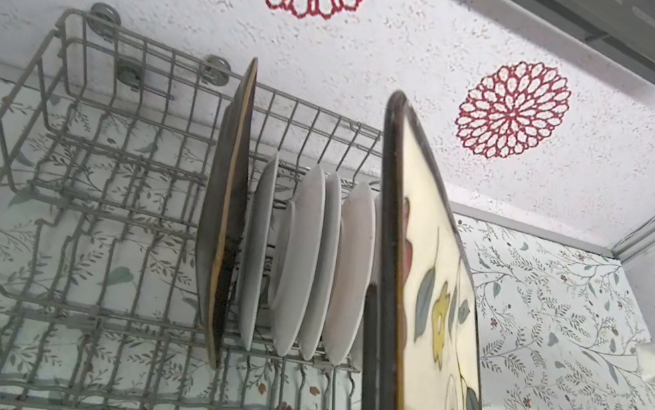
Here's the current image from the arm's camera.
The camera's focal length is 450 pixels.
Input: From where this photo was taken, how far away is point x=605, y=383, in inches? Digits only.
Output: 25.2
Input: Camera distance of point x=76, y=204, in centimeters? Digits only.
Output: 50.8
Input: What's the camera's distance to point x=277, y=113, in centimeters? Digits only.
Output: 61.3
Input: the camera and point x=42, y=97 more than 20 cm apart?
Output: yes
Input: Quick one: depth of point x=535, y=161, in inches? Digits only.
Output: 28.7
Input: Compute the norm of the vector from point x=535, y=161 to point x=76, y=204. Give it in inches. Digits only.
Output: 25.7
